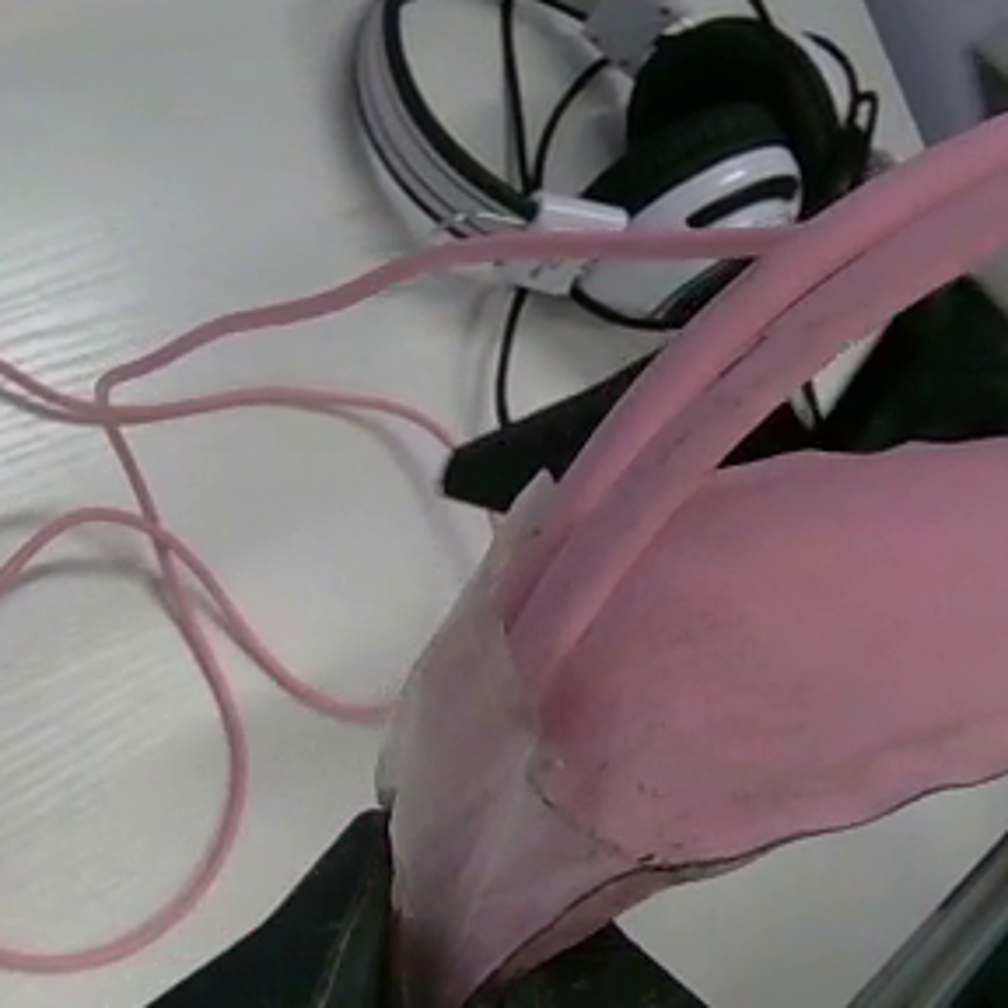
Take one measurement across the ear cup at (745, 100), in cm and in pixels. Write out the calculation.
Actual size ≈ 8.5 cm
Edges: (647, 66), (845, 135)
Size in pixels = √((845 − 647)² + (135 − 66)²) = 210 px
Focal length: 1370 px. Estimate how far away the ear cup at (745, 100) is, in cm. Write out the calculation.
Depth = focal length × actual size / size in pixels = 1370 × 8.5 / 210 = 55.5 cm
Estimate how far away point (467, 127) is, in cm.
55.0
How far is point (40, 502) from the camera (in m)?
0.419
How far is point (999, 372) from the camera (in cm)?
29.2
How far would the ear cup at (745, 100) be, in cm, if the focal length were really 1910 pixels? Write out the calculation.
Depth = focal length × actual size / size in pixels = 1910 × 8.5 / 210 = 77.3 cm
